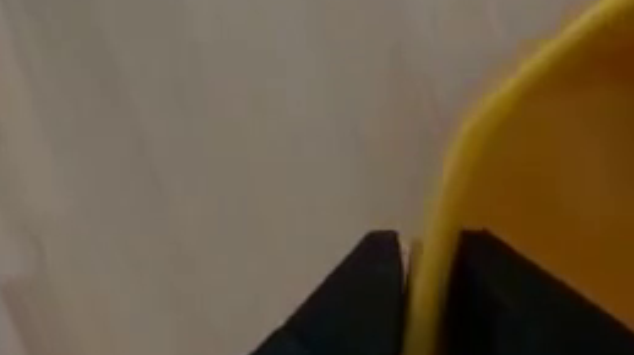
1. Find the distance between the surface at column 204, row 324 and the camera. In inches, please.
13.2 inches.
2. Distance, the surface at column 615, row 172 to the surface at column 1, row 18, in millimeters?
283 millimeters.
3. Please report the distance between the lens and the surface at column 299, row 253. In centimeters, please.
32.9 centimeters.
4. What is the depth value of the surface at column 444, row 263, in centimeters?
9.2 centimeters.
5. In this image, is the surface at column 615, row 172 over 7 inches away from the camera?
No.
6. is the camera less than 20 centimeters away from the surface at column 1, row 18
No.
